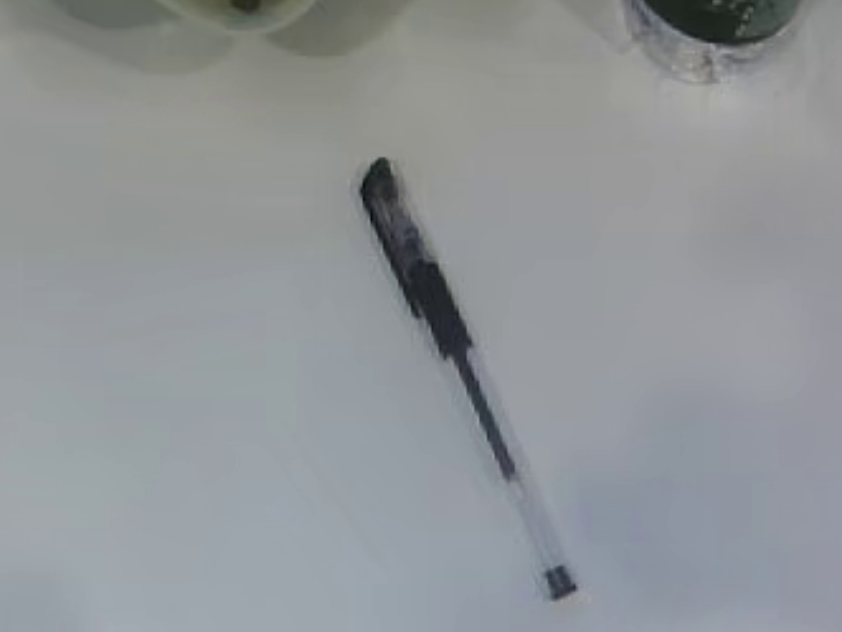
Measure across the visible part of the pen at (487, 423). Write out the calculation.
Physical span: about 14.8 cm
Edges: (370, 172), (568, 595)
Span in the image = sqrt((568 - 370)^2 + (595 - 172)^2) = 467 px
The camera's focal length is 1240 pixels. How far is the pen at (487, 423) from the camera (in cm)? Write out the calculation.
Depth = focal length * physical span / span in the image = 1240 * 14.8 / 467 = 39.3 cm
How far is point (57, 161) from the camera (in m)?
0.386
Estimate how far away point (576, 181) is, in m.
0.411
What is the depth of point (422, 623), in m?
0.367
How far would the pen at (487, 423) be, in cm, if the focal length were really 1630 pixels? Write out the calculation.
Depth = focal length * physical span / span in the image = 1630 * 14.8 / 467 = 51.7 cm
